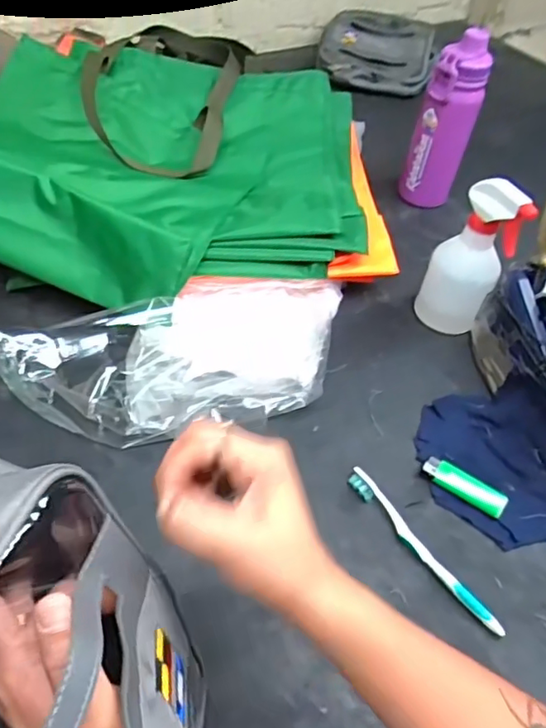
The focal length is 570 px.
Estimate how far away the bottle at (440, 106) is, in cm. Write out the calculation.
Edge pixels: (476, 26), (416, 206)
True span parallel to the image plane ≈ 26.8 cm
Span in pixels = √((476 − 416)² + (206 − 26)²) = 190 px
Distance = focal length × true span / span in pixels = 570 × 26.8 / 190 = 80.4 cm
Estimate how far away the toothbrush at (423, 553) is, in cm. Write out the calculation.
Edge pixels: (351, 473), (504, 635)
True span parallel to the image plane ≈ 19.8 cm
Span in pixels = √((504 − 351)² + (635 − 473)²) = 223 px
Distance = focal length × true span / span in pixels = 570 × 19.8 / 223 = 50.6 cm
